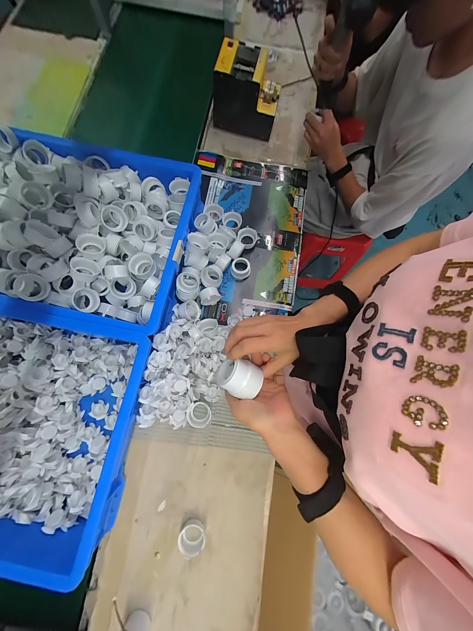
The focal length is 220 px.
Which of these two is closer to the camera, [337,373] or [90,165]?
[337,373]

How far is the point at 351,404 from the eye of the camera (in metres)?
0.20

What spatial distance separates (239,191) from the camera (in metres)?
0.66

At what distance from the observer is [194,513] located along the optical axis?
0.48 m

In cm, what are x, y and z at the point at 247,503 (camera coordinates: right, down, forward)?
(2.4, 41.4, 48.3)

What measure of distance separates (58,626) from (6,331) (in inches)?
23.40

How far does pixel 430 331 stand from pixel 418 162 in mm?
548

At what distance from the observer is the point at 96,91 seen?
1.14 m

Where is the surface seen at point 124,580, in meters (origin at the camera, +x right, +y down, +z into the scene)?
(-0.227, 0.537, 0.445)

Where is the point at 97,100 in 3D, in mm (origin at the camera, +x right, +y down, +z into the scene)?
(-747, -1156, 1181)

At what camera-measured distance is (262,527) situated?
1.553ft

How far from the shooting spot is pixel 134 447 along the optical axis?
494mm

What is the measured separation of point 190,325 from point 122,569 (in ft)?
1.69

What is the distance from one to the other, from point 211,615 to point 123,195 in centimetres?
93.9

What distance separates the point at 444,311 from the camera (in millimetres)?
166

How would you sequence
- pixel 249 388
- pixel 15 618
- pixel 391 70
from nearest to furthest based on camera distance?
pixel 249 388 → pixel 15 618 → pixel 391 70

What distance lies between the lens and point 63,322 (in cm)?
43.0

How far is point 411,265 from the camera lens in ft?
0.67

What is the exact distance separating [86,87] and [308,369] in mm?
1062

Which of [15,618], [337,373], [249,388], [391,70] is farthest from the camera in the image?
[391,70]

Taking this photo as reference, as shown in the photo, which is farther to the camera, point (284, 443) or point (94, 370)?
point (94, 370)

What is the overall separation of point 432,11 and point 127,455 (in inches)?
40.18

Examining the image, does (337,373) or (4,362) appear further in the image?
(4,362)
